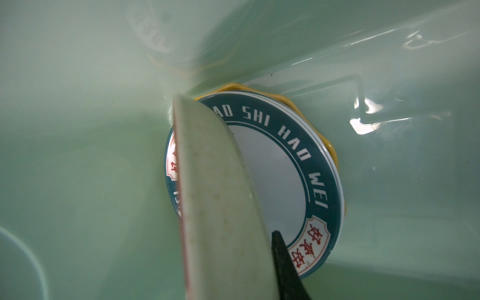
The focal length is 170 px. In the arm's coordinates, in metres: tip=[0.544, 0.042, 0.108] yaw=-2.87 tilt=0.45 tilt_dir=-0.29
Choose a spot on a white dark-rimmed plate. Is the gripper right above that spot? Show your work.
White dark-rimmed plate: pixel (273, 169)
Spot straight below the gripper: (274, 196)
Gap right in the picture ≈ -0.001 m
Gap up in the picture ≈ 0.023 m
Picture right, in the arm's axes = (cos(yaw), sin(yaw)) = (cos(-2.87), sin(-2.87)) = (-0.963, -0.268)
Picture up, in the arm's axes = (-sin(yaw), cos(yaw)) = (0.268, -0.963)
Move = gap right · picture right + gap up · picture up = -0.001 · (-0.963, -0.268) + 0.023 · (0.268, -0.963) = (0.007, -0.022) m
Target = tip + move = (0.544, 0.042) + (0.007, -0.022) = (0.551, 0.020) m
Length of the move = √(0.007² + (-0.022)²) = 0.023 m
Lined up (within 0.02 m)? 0.023 ≥ 0.02, so no
